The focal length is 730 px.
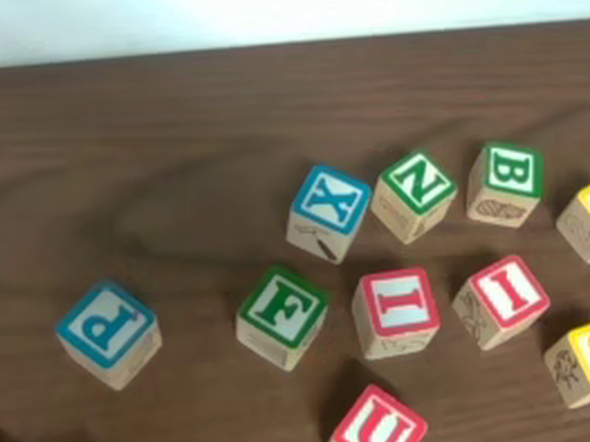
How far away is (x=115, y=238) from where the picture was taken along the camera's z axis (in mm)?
360

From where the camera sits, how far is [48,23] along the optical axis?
1.276 feet

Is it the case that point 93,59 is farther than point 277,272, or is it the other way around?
point 93,59

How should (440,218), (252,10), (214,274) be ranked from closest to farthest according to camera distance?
1. (214,274)
2. (440,218)
3. (252,10)

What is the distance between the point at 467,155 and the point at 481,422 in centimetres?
15.0

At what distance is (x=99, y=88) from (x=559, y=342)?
0.269 metres

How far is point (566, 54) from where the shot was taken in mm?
447

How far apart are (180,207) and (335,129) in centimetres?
9.5

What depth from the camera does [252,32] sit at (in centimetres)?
42.0

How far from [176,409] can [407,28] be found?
0.856 ft

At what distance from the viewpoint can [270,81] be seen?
41.5cm

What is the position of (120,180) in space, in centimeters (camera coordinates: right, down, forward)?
(-8.5, -1.9, 37.5)

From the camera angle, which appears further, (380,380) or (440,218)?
(440,218)

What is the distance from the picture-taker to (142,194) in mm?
373

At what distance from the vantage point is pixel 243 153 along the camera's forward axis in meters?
0.390

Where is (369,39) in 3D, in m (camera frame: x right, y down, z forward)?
(0.045, -0.107, 0.438)

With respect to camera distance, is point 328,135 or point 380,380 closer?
point 380,380

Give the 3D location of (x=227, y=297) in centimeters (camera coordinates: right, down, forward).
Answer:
(-3.0, 3.6, 34.8)

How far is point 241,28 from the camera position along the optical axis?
1.363 feet

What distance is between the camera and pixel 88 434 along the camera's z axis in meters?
0.313

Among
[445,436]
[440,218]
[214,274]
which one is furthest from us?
[440,218]

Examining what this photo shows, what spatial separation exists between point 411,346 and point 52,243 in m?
0.175

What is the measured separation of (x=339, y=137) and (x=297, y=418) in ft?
0.510
